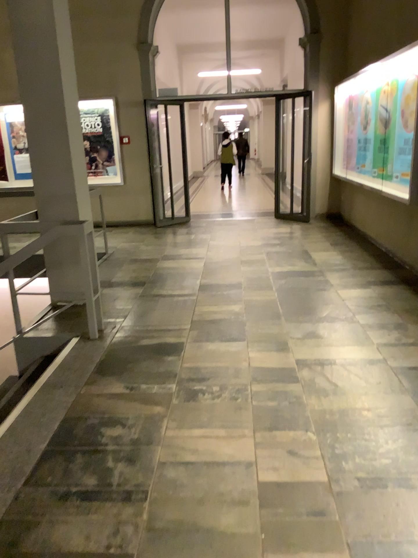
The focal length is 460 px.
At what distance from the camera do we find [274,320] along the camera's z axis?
3766 millimetres

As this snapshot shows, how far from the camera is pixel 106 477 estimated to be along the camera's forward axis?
205cm

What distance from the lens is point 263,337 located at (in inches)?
136

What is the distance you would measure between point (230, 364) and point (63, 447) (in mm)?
1194

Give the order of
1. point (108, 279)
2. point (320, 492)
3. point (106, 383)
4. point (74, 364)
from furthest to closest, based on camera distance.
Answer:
point (108, 279)
point (74, 364)
point (106, 383)
point (320, 492)

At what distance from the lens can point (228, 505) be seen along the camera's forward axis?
185 cm

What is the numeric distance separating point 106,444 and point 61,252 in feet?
6.54

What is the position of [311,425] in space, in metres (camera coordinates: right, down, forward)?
(0.53, 0.78, 2.36)

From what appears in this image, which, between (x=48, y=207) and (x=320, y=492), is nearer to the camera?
(x=320, y=492)

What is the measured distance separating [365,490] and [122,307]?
2720 mm

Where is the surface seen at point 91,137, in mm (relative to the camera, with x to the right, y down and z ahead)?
(-1121, -1301, 4422)

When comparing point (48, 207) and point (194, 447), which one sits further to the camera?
point (48, 207)

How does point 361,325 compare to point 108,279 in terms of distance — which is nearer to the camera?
point 361,325

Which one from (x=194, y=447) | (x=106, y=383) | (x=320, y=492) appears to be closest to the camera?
(x=320, y=492)

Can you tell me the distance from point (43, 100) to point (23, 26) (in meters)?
0.57

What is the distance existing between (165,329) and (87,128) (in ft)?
6.85

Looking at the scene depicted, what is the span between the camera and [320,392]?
265 cm

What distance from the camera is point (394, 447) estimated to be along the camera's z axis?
217 cm

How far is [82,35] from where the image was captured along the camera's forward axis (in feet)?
14.3

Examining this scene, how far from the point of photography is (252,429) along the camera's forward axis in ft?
7.66

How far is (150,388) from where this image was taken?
279 cm

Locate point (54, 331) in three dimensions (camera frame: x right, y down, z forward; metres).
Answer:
(-1.21, 0.46, 3.61)

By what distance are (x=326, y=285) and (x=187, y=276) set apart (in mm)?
1445
